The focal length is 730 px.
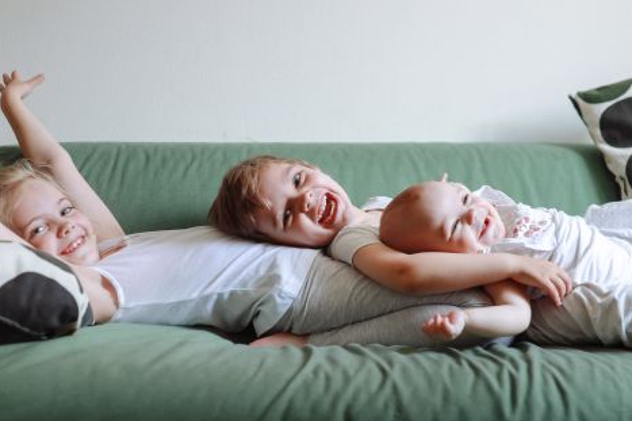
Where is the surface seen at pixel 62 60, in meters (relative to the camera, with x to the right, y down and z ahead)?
(-0.66, -0.39, 1.90)

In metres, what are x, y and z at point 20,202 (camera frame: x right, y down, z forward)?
(-0.56, -0.02, 1.38)

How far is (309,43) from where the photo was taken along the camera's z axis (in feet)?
6.52

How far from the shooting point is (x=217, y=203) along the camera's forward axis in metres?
1.50

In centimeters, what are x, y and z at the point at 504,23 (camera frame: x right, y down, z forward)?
(52, -52, 207)

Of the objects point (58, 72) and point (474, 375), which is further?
point (58, 72)

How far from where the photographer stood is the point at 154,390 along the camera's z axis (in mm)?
959

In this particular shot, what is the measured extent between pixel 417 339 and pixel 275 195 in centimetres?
40

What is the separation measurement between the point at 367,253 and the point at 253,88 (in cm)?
84

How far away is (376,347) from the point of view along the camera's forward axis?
47.1 inches

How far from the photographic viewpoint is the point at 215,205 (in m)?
1.51

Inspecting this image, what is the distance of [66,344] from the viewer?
1064 millimetres

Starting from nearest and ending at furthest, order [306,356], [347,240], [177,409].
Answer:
1. [177,409]
2. [306,356]
3. [347,240]

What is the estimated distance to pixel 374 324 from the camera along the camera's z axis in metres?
1.29

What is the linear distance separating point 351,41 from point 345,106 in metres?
0.17

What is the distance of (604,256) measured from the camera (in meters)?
1.36

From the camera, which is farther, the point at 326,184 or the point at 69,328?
the point at 326,184

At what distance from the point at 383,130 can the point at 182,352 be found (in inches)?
44.4

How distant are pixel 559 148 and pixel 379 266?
843 millimetres

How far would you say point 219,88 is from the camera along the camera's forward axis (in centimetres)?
197

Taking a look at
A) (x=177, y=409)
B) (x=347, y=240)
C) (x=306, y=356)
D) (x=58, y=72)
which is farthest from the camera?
(x=58, y=72)

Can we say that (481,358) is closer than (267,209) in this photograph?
Yes

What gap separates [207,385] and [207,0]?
1253 mm
